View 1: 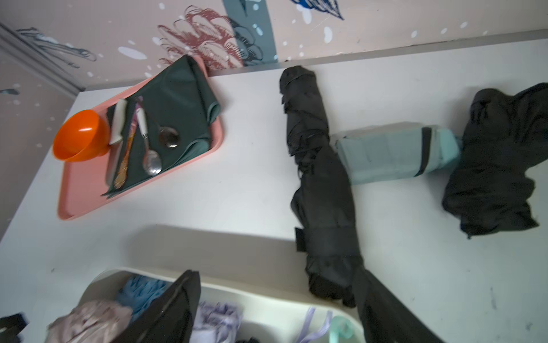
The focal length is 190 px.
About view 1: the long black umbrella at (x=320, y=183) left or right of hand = Right
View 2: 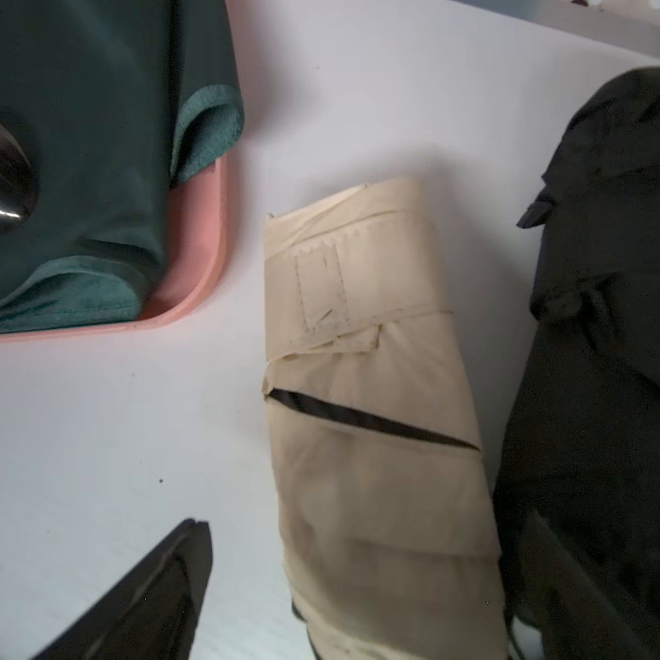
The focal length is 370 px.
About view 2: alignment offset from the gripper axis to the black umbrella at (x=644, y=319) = 0.078m to the right; 0.044m up
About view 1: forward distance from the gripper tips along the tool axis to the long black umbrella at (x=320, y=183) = 0.155m
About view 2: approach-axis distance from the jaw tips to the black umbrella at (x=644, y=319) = 0.030m
